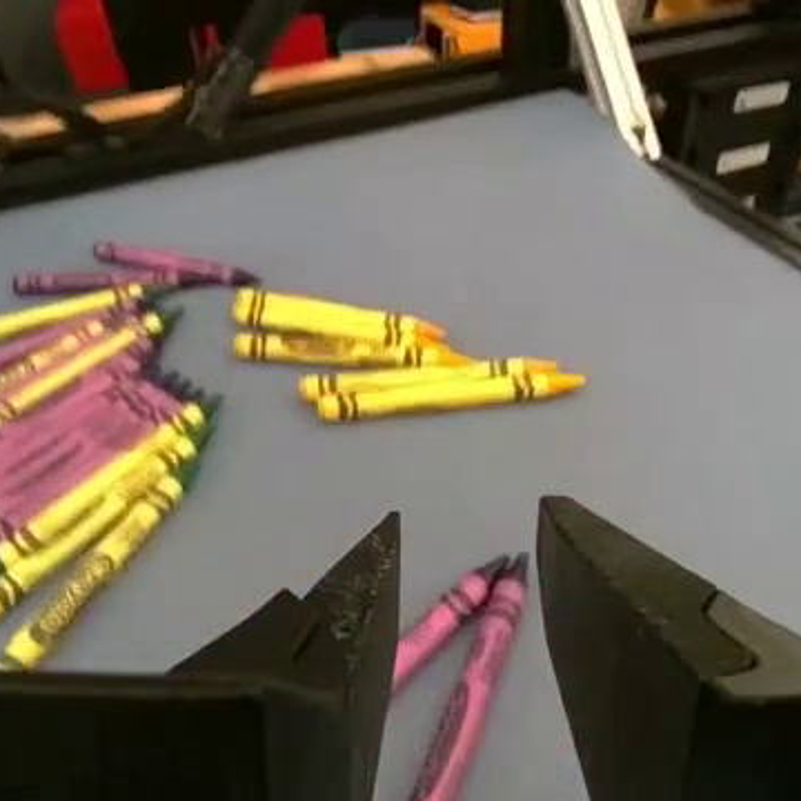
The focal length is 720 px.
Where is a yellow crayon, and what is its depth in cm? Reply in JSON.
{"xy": [446, 397], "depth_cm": 24.9}
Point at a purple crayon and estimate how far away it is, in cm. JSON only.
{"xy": [455, 746], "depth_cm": 15.8}
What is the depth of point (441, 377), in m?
0.254
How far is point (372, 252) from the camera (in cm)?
33.5
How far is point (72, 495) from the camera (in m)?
0.221
